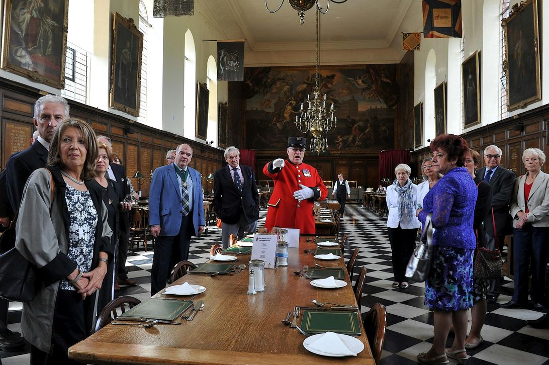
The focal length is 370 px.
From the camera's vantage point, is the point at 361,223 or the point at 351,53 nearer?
the point at 361,223

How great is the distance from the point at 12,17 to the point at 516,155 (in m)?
10.9

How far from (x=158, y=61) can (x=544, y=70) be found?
10.6 metres

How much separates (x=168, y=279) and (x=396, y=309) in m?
2.57

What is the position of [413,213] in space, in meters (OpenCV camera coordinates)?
(1.73, 0.39, 4.63)

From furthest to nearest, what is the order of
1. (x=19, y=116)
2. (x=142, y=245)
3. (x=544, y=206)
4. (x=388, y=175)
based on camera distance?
(x=388, y=175) > (x=142, y=245) > (x=19, y=116) > (x=544, y=206)

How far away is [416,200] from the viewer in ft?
15.6

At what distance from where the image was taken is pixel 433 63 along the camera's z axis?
53.9ft

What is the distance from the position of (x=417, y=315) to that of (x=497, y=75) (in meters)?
9.35

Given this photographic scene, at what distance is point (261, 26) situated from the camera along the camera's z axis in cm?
2039

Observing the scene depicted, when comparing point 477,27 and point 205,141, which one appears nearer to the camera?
point 477,27

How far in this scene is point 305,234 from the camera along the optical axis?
4.01 meters

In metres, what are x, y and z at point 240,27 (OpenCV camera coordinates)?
(-1.87, -8.38, 20.08)

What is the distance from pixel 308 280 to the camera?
221cm

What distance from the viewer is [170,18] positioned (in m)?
12.7

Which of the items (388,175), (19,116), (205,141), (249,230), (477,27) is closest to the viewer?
(249,230)

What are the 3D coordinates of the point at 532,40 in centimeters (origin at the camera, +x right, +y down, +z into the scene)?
(551, -304, 801)

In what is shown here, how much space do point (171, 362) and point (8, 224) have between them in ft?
6.81

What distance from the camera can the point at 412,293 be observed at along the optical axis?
4610mm

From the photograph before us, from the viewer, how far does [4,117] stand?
627 centimetres

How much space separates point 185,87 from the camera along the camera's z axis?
49.0 ft

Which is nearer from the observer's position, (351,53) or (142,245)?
(142,245)

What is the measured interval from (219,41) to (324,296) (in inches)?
522
